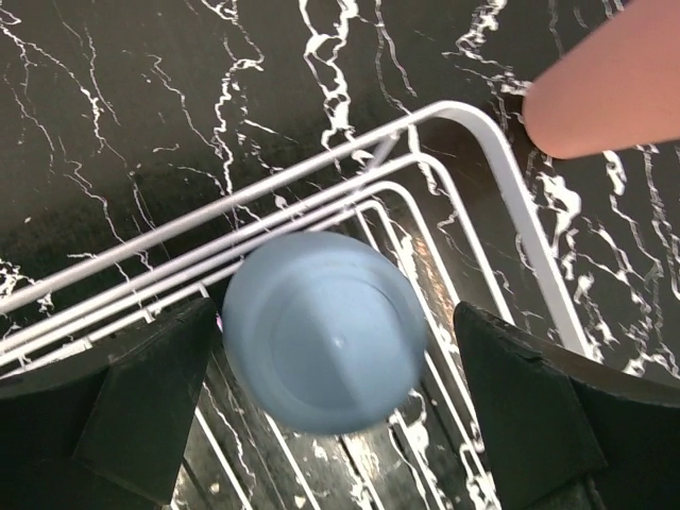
> How much distance separates the camera from the spot at pixel (231, 287)? Answer in mm. Tell me briefly.
Approximately 130 millimeters.
> Tell me the distance between the camera and the spot at pixel (18, 40). Answer in mm. Tell me briefly.
The spot at pixel (18, 40) sits about 207 millimeters away.
> Say the depth of the spot at pixel (623, 329). Answer in mm. Tell me briefly.
That's 299 millimeters.
> In this image, which is closer: the spot at pixel (381, 179) or the spot at pixel (650, 396)? Tell me briefly.
It looks like the spot at pixel (650, 396) is nearer.
> Compute the depth of the spot at pixel (64, 119) in camera coordinates. Answer in mm. Tell me briefly.
Roughly 211 millimeters from the viewpoint.
> Give the 3D distance separating the spot at pixel (650, 396) and the spot at pixel (381, 179). Answer in mm. Tell me briefly.
It's about 201 millimeters.
> Distance between the spot at pixel (231, 287) and the spot at pixel (18, 40) please
Answer in mm. Tell me briefly.
Straight line: 191 millimeters.
